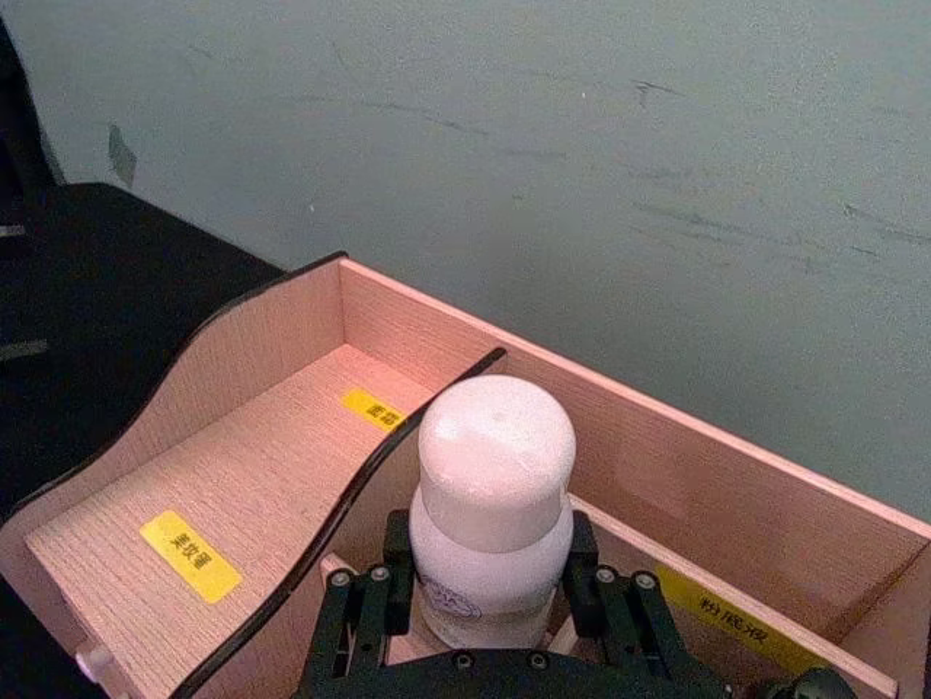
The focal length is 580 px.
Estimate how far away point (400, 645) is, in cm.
17.4
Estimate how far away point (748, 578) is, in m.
0.227
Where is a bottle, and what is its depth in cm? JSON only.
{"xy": [489, 508], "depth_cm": 11.9}
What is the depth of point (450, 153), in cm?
37.8
